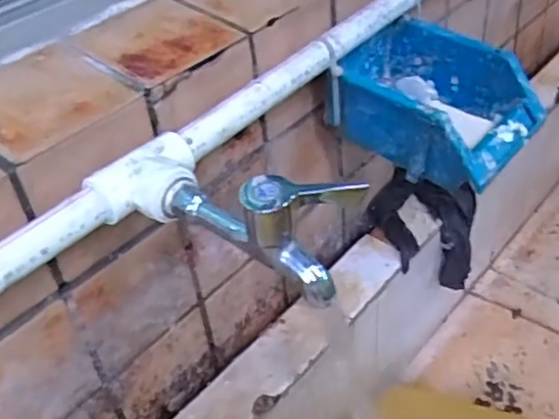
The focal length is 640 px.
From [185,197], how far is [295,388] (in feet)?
0.824

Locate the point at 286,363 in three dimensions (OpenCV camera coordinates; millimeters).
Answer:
(7, 141, 584)

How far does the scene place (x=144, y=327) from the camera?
0.516m

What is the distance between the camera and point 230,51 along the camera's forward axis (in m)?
0.486

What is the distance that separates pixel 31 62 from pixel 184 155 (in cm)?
13.0

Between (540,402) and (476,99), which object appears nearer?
(476,99)

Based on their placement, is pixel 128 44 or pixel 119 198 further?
pixel 128 44

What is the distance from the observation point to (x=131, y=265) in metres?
0.480

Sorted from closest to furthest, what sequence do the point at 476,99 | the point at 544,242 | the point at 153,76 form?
the point at 153,76 < the point at 476,99 < the point at 544,242

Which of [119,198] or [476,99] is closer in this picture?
[119,198]

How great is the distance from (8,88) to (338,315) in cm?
35.5

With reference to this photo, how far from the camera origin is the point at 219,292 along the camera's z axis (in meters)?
0.582

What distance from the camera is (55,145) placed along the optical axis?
40.0cm

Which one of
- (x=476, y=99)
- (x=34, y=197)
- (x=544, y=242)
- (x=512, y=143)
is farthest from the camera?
(x=544, y=242)

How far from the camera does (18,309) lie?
423 mm

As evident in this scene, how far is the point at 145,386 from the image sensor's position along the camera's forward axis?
54.8 cm

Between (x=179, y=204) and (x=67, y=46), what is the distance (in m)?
0.160

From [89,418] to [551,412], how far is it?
0.528 metres

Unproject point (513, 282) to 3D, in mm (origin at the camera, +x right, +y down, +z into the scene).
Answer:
(325, 102, 884)

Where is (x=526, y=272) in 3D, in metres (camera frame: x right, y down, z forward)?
(0.350, 0.089, 0.899)

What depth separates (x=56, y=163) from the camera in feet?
1.320

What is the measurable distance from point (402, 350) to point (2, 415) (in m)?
0.486

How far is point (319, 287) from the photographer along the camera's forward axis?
36.3cm
